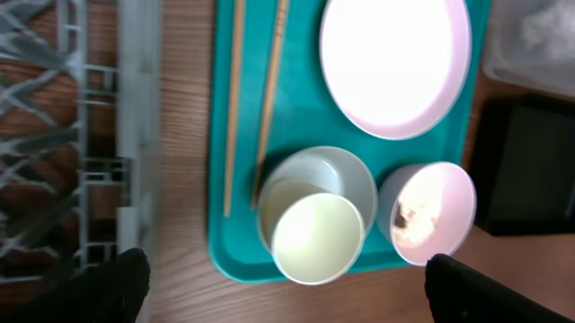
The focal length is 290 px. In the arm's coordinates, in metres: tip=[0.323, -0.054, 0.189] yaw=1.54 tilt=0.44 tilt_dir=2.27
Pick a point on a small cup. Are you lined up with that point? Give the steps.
Small cup: pixel (312, 229)
Spot straight below the gripper: (219, 164)
Offset right in the picture: about 0.062 m
Offset up in the picture: about -0.041 m
Picture right, in the arm's axes = (cos(yaw), sin(yaw)) = (cos(1.54), sin(1.54)) = (0.031, 1.000)
Picture up, in the arm's axes = (-sin(yaw), cos(yaw)) = (-1.000, 0.031)
Move = offset right * picture right + offset up * picture up = 0.062 * (0.031, 1.000) + (-0.041) * (-1.000, 0.031) = (0.043, 0.061) m
Goal = tip + move = (0.323, -0.054) + (0.043, 0.061) = (0.366, 0.007) m
Length of the move = sqrt(0.043^2 + 0.061^2) = 0.075 m
Lined up (within 0.02 m)? 0.075 >= 0.02, so no
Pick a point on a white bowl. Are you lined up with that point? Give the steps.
White bowl: pixel (396, 43)
Spot straight below the gripper: (219, 164)
Offset right in the picture: about 0.189 m
Offset up in the picture: about 0.124 m
Picture right, in the arm's axes = (cos(yaw), sin(yaw)) = (cos(1.54), sin(1.54)) = (0.031, 1.000)
Picture up, in the arm's axes = (-sin(yaw), cos(yaw)) = (-1.000, 0.031)
Move = offset right * picture right + offset up * picture up = 0.189 * (0.031, 1.000) + 0.124 * (-1.000, 0.031) = (-0.118, 0.193) m
Goal = tip + move = (0.323, -0.054) + (-0.118, 0.193) = (0.205, 0.139) m
Length of the move = sqrt((-0.118)^2 + 0.193^2) = 0.226 m
Lined up (within 0.02 m)? 0.226 >= 0.02, so no
